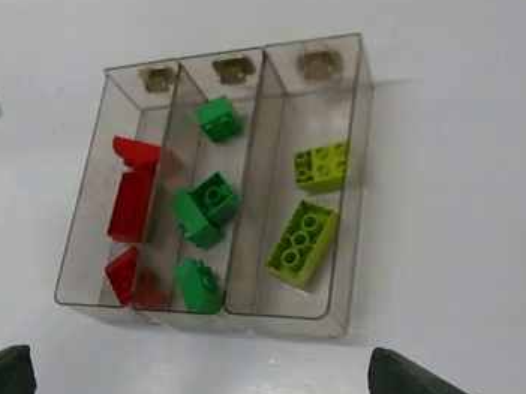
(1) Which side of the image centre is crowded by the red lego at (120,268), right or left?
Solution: left
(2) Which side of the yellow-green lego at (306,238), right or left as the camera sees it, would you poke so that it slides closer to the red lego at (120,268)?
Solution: right
